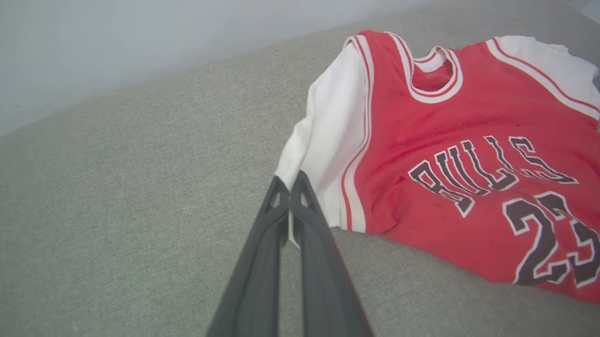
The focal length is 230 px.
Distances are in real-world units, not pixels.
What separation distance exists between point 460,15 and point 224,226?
48.7 centimetres

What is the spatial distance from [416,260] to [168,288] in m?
0.20

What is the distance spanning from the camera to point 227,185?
0.717ft

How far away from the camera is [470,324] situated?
0.562ft

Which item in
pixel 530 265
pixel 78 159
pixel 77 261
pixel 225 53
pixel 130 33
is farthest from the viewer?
pixel 225 53

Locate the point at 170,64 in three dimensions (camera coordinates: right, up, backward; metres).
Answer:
(-0.245, 0.187, -0.431)

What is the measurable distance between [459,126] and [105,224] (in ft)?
1.21

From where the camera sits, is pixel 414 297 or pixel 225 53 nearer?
pixel 414 297

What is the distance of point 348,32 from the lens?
1.153 feet

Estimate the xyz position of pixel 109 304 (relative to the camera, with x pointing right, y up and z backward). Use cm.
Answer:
(-15.1, -11.4, -17.4)

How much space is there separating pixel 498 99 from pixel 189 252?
0.36m

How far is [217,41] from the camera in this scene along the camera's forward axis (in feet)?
1.41

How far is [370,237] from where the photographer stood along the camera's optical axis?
19.6 centimetres

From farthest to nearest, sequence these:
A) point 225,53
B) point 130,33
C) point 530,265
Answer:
point 225,53, point 130,33, point 530,265

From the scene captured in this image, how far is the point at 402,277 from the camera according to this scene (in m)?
0.18

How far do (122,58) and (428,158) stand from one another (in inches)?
19.83

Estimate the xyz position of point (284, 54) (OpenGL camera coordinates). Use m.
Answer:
(-0.021, 0.156, -0.328)

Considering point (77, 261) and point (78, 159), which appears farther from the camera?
point (78, 159)

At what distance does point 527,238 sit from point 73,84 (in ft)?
2.12

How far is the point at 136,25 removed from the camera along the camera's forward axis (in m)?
0.36

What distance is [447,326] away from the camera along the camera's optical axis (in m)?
0.17

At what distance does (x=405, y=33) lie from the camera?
0.34 metres

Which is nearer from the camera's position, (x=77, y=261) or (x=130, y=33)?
(x=77, y=261)
